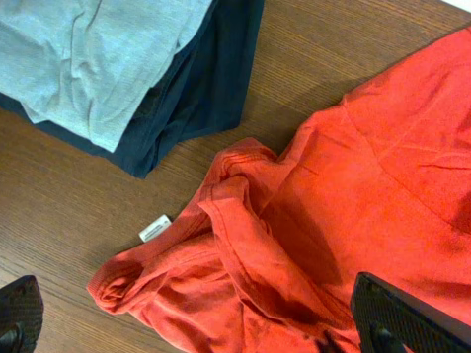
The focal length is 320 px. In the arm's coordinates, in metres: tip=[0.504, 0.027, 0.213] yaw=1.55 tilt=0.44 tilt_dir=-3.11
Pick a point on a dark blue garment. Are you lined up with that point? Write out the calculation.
Dark blue garment: at (191, 107)
Where the gripper would land: (204, 213)
Gap right in the picture: about -0.013 m
Gap up in the picture: about 0.093 m
Picture right, in the arm's axes = (cos(yaw), sin(yaw)) = (cos(1.55), sin(1.55)) = (0.021, 1.000)
Picture up, in the arm's axes = (-sin(yaw), cos(yaw)) = (-1.000, 0.021)
Move = gap right * picture right + gap up * picture up = -0.013 * (0.021, 1.000) + 0.093 * (-1.000, 0.021) = (-0.093, -0.011) m
New position = tip + move = (0.504, 0.027) + (-0.093, -0.011) = (0.411, 0.016) m
Length of the move = sqrt((-0.093)^2 + (-0.011)^2) = 0.094 m
Lined up (within 0.02 m)? 0.094 >= 0.02, so no
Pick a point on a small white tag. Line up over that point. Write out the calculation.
Small white tag: at (162, 223)
Where the gripper would land: (204, 213)
Gap right in the picture: about -0.041 m
Gap up in the picture: about -0.015 m
Picture right, in the arm's axes = (cos(yaw), sin(yaw)) = (cos(1.55), sin(1.55)) = (0.021, 1.000)
Picture up, in the arm's axes = (-sin(yaw), cos(yaw)) = (-1.000, 0.021)
Move = gap right * picture right + gap up * picture up = -0.041 * (0.021, 1.000) + (-0.015) * (-1.000, 0.021) = (0.014, -0.041) m
New position = tip + move = (0.504, 0.027) + (0.014, -0.041) = (0.518, -0.014) m
Length of the move = sqrt(0.014^2 + (-0.041)^2) = 0.043 m
Already lined up (within 0.02 m)? 0.043 >= 0.02, so no
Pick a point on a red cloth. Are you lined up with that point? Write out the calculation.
Red cloth: at (381, 198)
Where the gripper would land: (204, 213)
Gap right in the picture: about 0.168 m
Gap up in the picture: about 0.012 m
Picture right, in the arm's axes = (cos(yaw), sin(yaw)) = (cos(1.55), sin(1.55)) = (0.021, 1.000)
Picture up, in the arm's axes = (-sin(yaw), cos(yaw)) = (-1.000, 0.021)
Move = gap right * picture right + gap up * picture up = 0.168 * (0.021, 1.000) + 0.012 * (-1.000, 0.021) = (-0.008, 0.168) m
New position = tip + move = (0.504, 0.027) + (-0.008, 0.168) = (0.496, 0.195) m
Length of the move = sqrt((-0.008)^2 + 0.168^2) = 0.168 m
Lined up (within 0.02 m)? 0.168 >= 0.02, so no
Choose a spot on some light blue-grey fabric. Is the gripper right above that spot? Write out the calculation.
Light blue-grey fabric: at (72, 54)
Where the gripper would land: (204, 213)
Gap right in the picture: about -0.099 m
Gap up in the picture: about 0.122 m
Picture right, in the arm's axes = (cos(yaw), sin(yaw)) = (cos(1.55), sin(1.55)) = (0.021, 1.000)
Picture up, in the arm's axes = (-sin(yaw), cos(yaw)) = (-1.000, 0.021)
Move = gap right * picture right + gap up * picture up = -0.099 * (0.021, 1.000) + 0.122 * (-1.000, 0.021) = (-0.124, -0.096) m
New position = tip + move = (0.504, 0.027) + (-0.124, -0.096) = (0.380, -0.069) m
Length of the move = sqrt((-0.124)^2 + (-0.096)^2) = 0.157 m
Lined up (within 0.02 m)? 0.157 >= 0.02, so no
